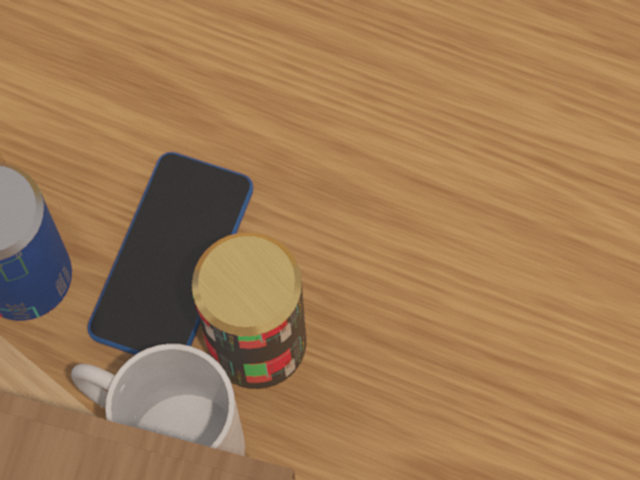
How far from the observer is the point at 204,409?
3.626 ft

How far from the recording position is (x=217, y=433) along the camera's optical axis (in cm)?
109.9

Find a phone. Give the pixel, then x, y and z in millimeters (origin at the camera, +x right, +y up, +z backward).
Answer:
[167,254], at (-103, -10, -1143)

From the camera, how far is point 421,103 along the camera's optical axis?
1.19 metres

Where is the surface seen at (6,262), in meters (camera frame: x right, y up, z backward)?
(-0.192, -0.014, -1.033)

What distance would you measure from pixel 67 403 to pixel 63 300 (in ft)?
0.24

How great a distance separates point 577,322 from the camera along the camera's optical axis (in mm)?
1128

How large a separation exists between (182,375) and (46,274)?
0.362ft

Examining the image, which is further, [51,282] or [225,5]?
[225,5]

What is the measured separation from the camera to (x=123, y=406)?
1046 mm

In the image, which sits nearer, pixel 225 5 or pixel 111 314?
pixel 111 314

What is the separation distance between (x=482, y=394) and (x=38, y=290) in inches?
11.73

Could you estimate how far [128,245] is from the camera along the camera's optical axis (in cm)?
114.6

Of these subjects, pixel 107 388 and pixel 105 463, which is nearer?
pixel 105 463

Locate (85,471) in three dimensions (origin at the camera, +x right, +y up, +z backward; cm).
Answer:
(-12.1, -12.0, -87.2)

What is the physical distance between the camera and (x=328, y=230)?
3.792ft

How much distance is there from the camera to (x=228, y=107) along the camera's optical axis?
46.91 inches

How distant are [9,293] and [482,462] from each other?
0.32 metres
